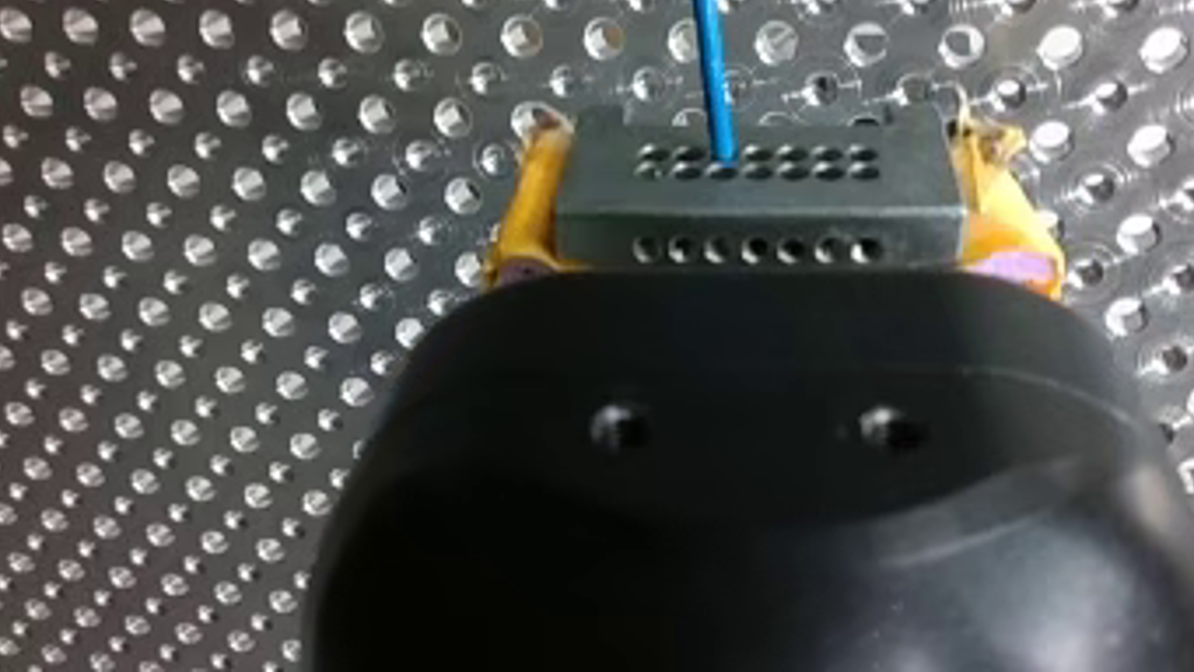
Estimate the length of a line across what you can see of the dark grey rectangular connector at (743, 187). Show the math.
Real size: about 4.2 cm
Endpoints: (561, 187), (957, 187)
Size in pixels = 957 - 561 = 396 px
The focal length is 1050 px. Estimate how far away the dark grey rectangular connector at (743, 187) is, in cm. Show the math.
Distance = focal length * real size / size in pixels = 1050 * 4.2 / 396 = 11.1 cm
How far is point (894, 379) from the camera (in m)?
0.076
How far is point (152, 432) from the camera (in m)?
0.319
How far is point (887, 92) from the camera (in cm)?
23.1
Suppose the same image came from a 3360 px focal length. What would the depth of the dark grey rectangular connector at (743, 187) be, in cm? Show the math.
Distance = focal length * real size / size in pixels = 3360 * 4.2 / 396 = 35.6 cm
